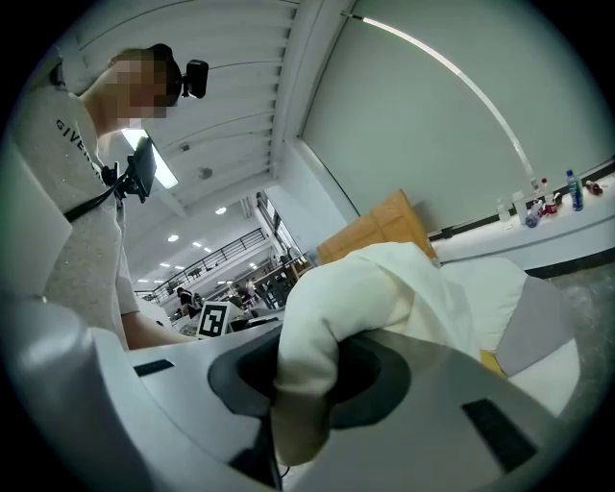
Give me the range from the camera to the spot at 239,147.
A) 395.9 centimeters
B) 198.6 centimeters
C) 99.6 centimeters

B) 198.6 centimeters

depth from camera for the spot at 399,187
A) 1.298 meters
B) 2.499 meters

A) 1.298 meters

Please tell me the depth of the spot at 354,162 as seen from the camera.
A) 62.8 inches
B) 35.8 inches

A) 62.8 inches

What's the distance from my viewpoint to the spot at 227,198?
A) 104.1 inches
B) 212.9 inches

A) 104.1 inches

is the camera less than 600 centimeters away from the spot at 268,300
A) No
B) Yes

B) Yes

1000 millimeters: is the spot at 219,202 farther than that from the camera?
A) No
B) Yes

B) Yes

